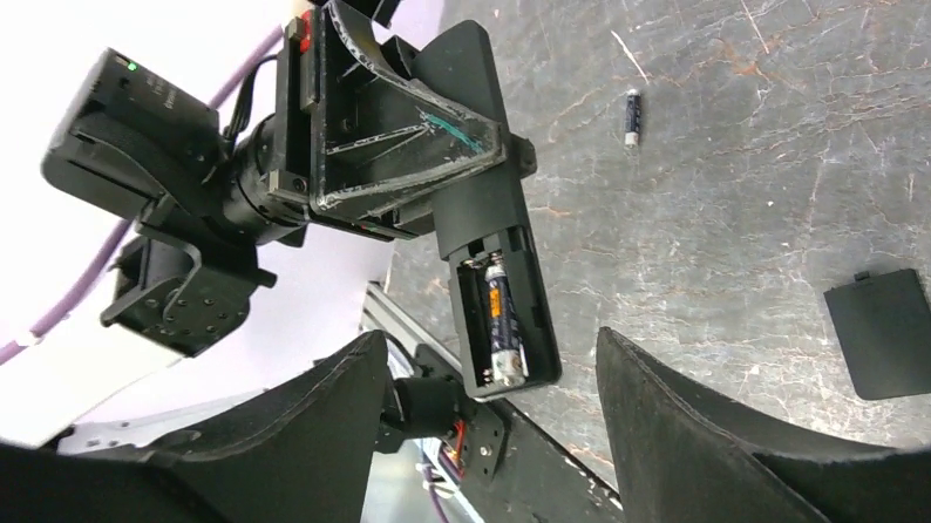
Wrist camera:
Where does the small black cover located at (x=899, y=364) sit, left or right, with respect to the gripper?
right
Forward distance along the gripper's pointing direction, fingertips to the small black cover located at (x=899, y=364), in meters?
Around 0.035 m to go.
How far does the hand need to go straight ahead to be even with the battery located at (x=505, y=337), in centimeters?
About 1.2 cm, forward only.
